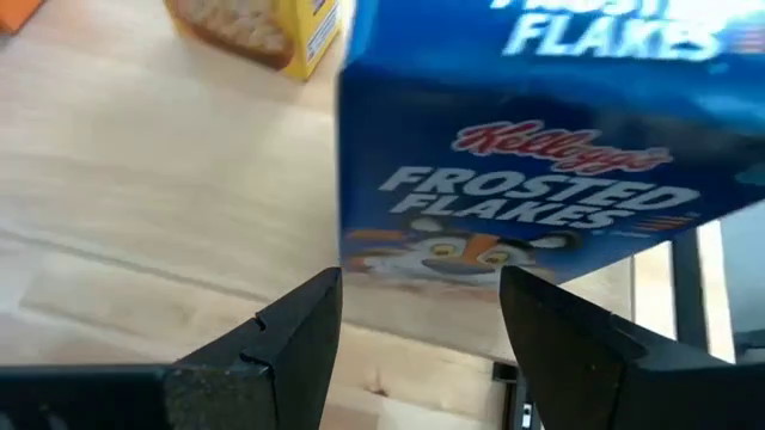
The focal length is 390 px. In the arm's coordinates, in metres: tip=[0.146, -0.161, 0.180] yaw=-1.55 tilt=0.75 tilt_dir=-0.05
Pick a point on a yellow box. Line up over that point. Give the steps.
Yellow box: at (280, 31)
Spot straight below the gripper: (407, 309)
Gap right in the picture: about -0.056 m
Gap up in the picture: about 0.109 m
Picture right, in the arm's axes = (cos(yaw), sin(yaw)) = (cos(-1.55), sin(-1.55)) = (0.021, -1.000)
Picture up, in the arm's axes = (-sin(yaw), cos(yaw)) = (1.000, 0.021)
Move = gap right * picture right + gap up * picture up = -0.056 * (0.021, -1.000) + 0.109 * (1.000, 0.021) = (0.108, 0.058) m
Goal = tip + move = (0.146, -0.161) + (0.108, 0.058) = (0.254, -0.103) m
Length of the move = sqrt(0.108^2 + 0.058^2) = 0.123 m
Lined up to begin with (within 0.02 m)? 0.123 >= 0.02, so no
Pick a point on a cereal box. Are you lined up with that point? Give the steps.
Cereal box: at (554, 118)
Spot straight below the gripper: (407, 309)
Gap right in the picture: about 0.008 m
Gap up in the picture: about 0.008 m
Picture right, in the arm's axes = (cos(yaw), sin(yaw)) = (cos(-1.55), sin(-1.55)) = (0.021, -1.000)
Picture up, in the arm's axes = (-sin(yaw), cos(yaw)) = (1.000, 0.021)
Move = gap right * picture right + gap up * picture up = 0.008 * (0.021, -1.000) + 0.008 * (1.000, 0.021) = (0.008, -0.008) m
Goal = tip + move = (0.146, -0.161) + (0.008, -0.008) = (0.154, -0.169) m
Length of the move = sqrt(0.008^2 + (-0.008)^2) = 0.011 m
Lined up (within 0.02 m)? 0.011 < 0.02, so yes
